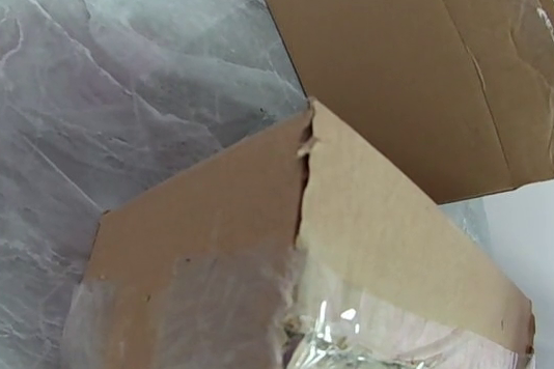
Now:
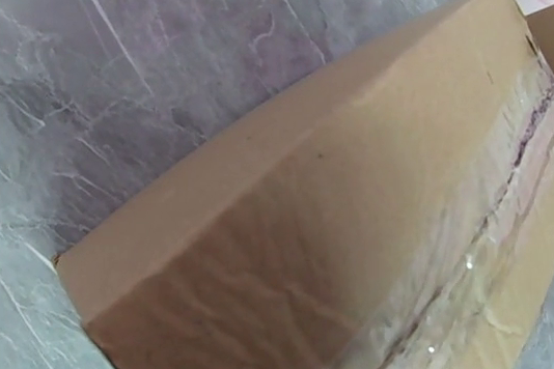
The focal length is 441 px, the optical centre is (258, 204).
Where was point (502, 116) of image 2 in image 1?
moved
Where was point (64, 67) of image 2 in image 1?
out of view
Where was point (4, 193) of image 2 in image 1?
out of view
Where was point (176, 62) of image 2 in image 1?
out of view
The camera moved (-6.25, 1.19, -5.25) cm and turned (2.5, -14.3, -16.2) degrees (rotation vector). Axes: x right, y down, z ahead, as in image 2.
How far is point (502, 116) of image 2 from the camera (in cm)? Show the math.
In image 1: it moved, so can't triangulate
Depth by eye ≈ 16.1 cm
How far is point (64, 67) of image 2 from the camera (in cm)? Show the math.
In image 1: out of view, so can't triangulate
Depth by eye ≈ 22.4 cm
